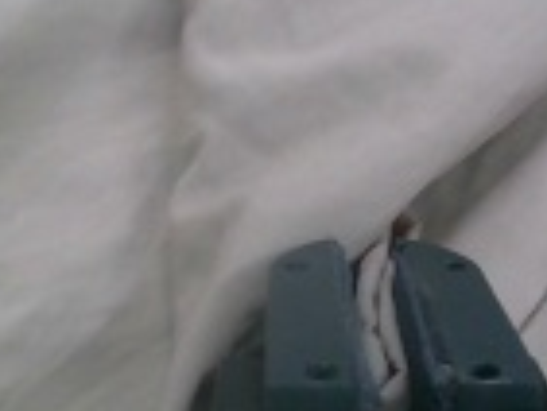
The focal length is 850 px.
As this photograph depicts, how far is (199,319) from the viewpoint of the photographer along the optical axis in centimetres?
9.6

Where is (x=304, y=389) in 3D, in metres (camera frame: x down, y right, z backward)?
(0.017, 0.003, -0.077)

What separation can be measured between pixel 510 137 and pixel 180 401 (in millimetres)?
84

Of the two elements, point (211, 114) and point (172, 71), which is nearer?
point (211, 114)

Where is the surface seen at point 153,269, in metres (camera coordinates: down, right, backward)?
(0.009, -0.016, -0.112)

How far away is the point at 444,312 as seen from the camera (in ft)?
0.286

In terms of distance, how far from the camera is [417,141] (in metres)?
0.120

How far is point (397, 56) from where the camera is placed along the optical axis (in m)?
0.129

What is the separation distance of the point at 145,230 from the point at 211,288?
0.022 m

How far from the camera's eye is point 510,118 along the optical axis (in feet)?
0.453

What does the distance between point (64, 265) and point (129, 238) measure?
0.036ft

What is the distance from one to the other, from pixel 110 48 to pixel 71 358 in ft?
0.198

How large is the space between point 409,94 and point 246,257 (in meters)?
0.041

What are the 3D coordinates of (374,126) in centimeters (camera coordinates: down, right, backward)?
(-1.1, 1.4, -11.9)

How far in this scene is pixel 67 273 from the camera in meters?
0.116

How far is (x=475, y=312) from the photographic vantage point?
8.7 cm

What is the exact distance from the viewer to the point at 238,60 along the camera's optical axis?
0.122 m

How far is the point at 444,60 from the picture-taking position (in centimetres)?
13.1

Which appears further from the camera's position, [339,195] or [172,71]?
[172,71]
